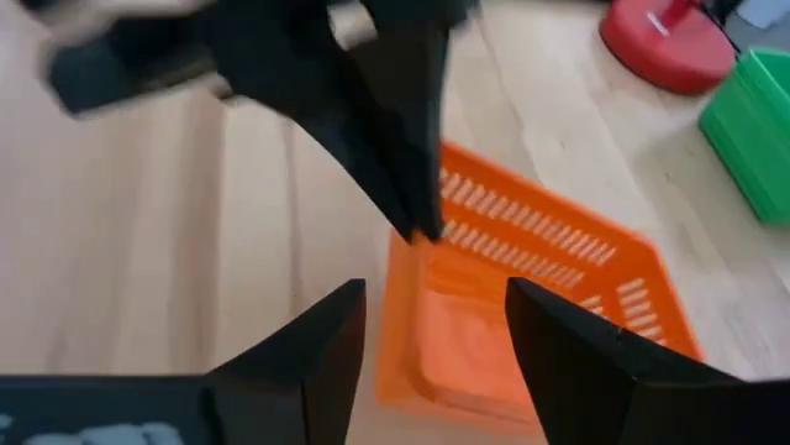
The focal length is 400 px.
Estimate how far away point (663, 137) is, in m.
0.370
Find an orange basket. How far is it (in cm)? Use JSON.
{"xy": [520, 233], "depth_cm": 21.3}
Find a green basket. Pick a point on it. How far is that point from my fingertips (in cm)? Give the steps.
Where the fingertips would meet: at (435, 293), depth: about 10.9 cm
Green basket: at (744, 119), depth: about 34.3 cm
Forward = object depth - fingertip depth = 34.3 - 10.9 = 23.4 cm
Right of the fingertips: about 29.1 cm
Down from the fingertips: about -11.0 cm
Total distance = sqrt(forward^2 + right^2 + down^2) = sqrt(23.4^2 + 29.1^2 + (-11.0)^2) = 38.9 cm
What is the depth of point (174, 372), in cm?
19.7
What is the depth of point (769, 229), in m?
0.338
